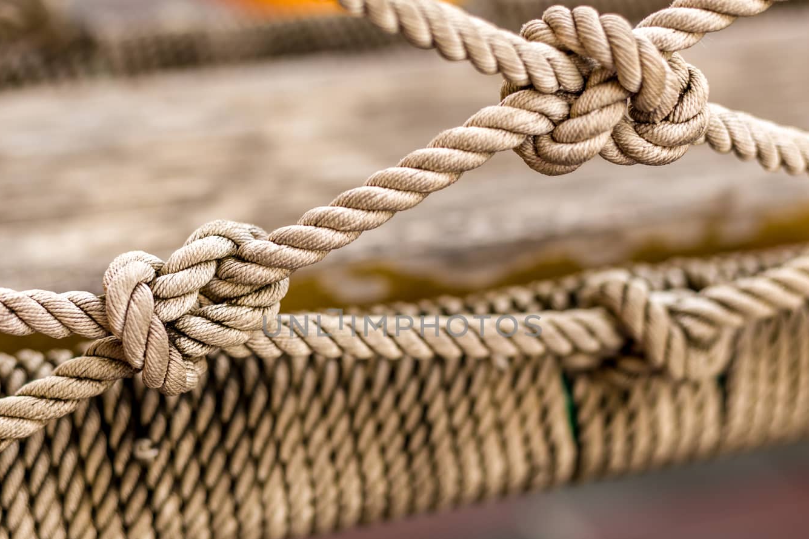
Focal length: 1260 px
What is the depth value of the spot at (672, 131) (millimeters)?
approximately 488 millimeters
Could you figure out which of the spot at (308, 522) and the large rope knot at (616, 96) is farther away?
the spot at (308, 522)
how far apart the large rope knot at (616, 96) and the spot at (614, 426)
In millimeters, please.
approximately 183 millimeters
Does the spot at (543, 332) sit beyond the 300 millimeters mark from the camera? (yes/no)
yes
Compute the depth of the spot at (614, 426) in camera coordinates. In millimeters, please.
approximately 602 millimeters
